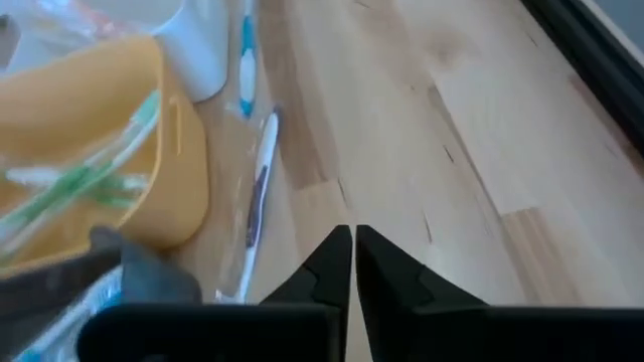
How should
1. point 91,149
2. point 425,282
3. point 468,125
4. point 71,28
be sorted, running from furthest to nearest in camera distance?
point 71,28
point 91,149
point 468,125
point 425,282

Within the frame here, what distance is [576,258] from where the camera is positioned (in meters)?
0.188

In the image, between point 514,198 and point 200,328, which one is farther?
point 514,198

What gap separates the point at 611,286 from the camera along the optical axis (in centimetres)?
17.9

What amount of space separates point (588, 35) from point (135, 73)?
0.326 metres

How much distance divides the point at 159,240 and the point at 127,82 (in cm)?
12.4

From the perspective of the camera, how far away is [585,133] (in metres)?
0.216

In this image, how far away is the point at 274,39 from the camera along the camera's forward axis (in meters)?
0.314

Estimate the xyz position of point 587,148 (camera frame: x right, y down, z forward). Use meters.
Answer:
(0.173, -0.023, 0.212)

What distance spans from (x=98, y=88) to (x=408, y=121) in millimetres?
238

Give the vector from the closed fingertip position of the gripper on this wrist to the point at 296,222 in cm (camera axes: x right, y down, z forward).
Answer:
(-2.9, 0.9, 12.3)

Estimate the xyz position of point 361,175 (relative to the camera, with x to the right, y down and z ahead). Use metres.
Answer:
(0.028, -0.006, 0.237)

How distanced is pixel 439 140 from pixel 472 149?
0.076 feet

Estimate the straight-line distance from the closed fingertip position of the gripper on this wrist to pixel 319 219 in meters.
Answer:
0.121

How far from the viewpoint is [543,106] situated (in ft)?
0.755

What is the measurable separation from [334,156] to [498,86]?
13.4 centimetres

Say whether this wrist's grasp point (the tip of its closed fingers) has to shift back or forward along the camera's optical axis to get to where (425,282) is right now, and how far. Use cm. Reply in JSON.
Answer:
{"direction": "back", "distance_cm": 4.3}

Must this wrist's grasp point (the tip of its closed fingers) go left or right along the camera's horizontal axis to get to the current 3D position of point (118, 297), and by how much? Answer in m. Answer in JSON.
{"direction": "left", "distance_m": 0.121}

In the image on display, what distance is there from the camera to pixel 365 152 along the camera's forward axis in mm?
244

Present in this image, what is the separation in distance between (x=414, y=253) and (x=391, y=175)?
0.057m

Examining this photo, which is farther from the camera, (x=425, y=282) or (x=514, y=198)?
(x=514, y=198)

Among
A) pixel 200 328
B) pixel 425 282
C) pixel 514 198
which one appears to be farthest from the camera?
pixel 514 198

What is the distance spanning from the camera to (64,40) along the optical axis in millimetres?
317

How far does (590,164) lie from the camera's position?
207 mm

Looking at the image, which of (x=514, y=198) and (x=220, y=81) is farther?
(x=220, y=81)

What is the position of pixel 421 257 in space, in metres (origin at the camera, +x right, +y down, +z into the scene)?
(0.062, 0.047, 0.205)

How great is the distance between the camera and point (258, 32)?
32.3 centimetres
